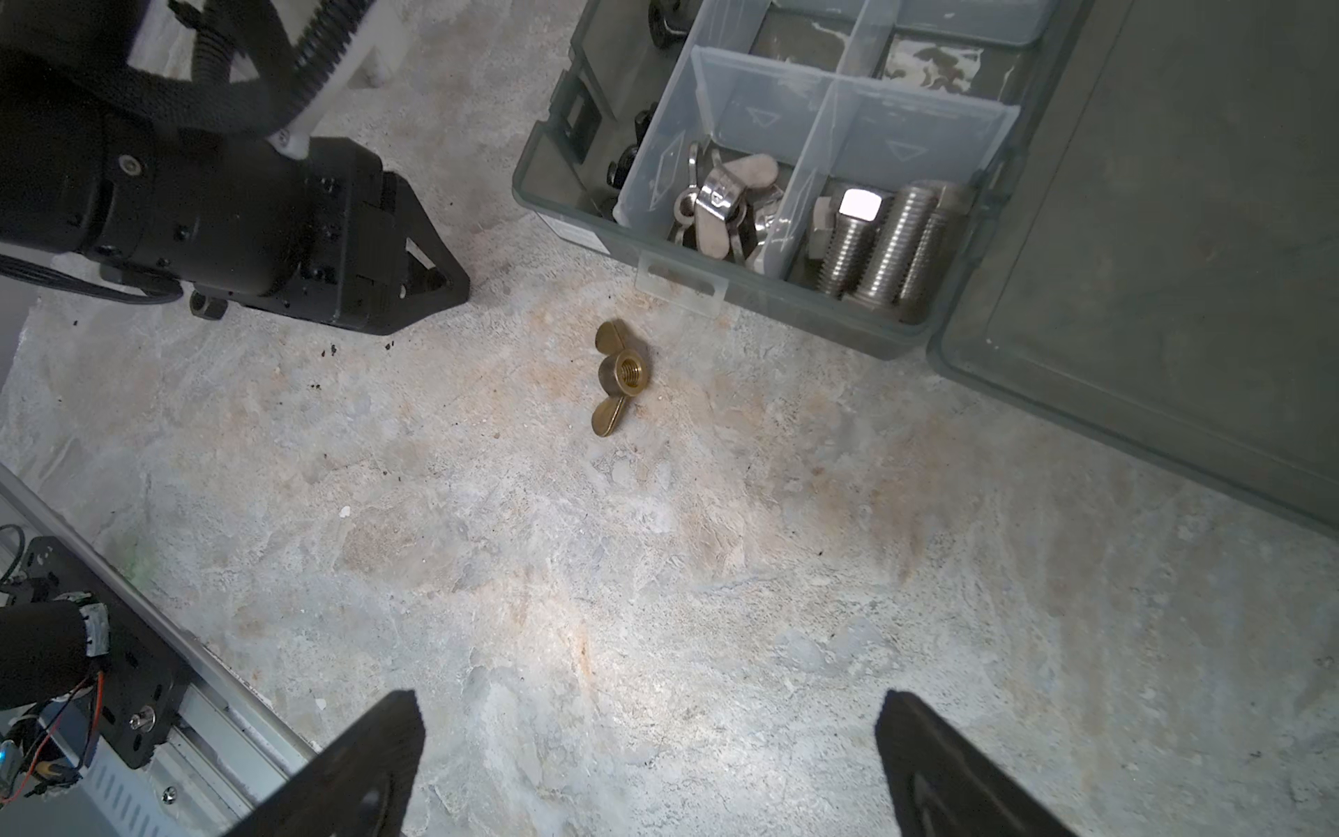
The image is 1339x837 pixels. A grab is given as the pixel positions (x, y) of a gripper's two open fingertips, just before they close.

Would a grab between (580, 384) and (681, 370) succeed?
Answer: Yes

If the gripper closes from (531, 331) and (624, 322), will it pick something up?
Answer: No

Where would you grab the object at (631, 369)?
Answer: [[591, 380], [669, 374]]

